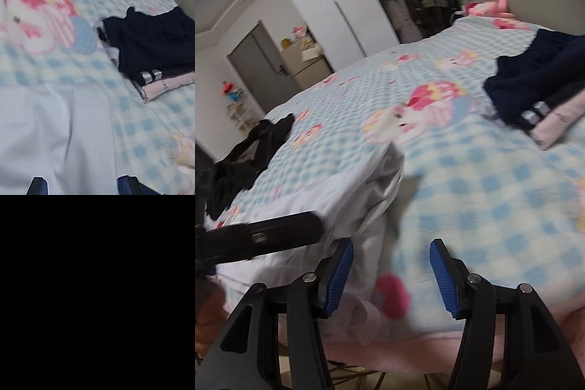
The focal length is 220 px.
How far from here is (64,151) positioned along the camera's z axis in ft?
0.47

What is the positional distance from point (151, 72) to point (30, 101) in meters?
0.21

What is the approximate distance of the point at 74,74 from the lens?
22.9 cm

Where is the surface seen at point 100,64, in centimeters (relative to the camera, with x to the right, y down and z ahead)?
(0.4, -4.1, 27.3)

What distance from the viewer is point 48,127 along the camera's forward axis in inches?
5.70

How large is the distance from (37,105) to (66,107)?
20 mm

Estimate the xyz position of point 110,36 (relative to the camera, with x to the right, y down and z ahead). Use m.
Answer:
(0.021, -0.091, 0.329)

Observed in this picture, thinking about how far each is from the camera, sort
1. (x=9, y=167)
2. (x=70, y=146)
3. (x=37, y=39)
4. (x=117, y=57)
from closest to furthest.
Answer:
(x=9, y=167)
(x=70, y=146)
(x=37, y=39)
(x=117, y=57)

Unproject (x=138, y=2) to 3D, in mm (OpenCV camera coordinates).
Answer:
(109, -248, 542)

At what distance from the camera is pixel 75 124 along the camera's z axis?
0.15m

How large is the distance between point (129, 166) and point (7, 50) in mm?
159

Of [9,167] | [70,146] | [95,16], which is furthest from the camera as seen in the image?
[95,16]

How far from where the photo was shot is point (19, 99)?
14.3cm

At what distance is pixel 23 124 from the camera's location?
0.14 m

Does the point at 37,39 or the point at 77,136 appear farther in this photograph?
the point at 37,39

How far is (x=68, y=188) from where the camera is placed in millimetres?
134

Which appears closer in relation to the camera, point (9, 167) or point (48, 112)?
point (9, 167)

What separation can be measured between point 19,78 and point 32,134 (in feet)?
0.20

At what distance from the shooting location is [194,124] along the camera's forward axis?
0.34 m

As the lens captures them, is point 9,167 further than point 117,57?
No

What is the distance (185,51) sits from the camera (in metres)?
0.33

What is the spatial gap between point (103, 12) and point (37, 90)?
33.1 cm

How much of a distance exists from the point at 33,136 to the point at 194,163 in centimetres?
25.4
